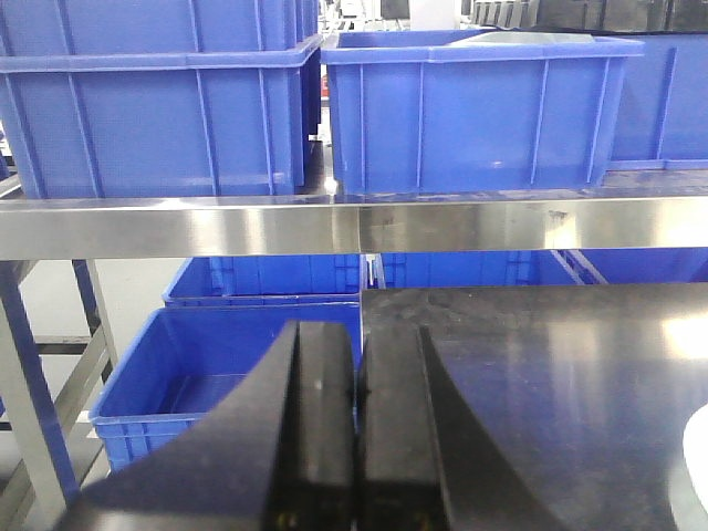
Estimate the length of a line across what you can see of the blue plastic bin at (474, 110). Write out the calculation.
True size ≈ 32.1 cm
Edge pixels: (331, 114), (617, 107)
Size in pixels = √((617 - 331)² + (114 - 107)²) = 286 px
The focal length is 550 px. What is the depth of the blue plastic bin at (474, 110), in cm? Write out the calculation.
Depth = focal length · true size / size in pixels = 550 · 32.1 / 286 = 61.7 cm
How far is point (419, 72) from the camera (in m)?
0.603
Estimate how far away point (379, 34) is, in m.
0.828
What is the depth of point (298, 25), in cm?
64.3
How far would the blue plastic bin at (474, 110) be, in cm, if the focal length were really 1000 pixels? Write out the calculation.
Depth = focal length · true size / size in pixels = 1000 · 32.1 / 286 = 112.2 cm
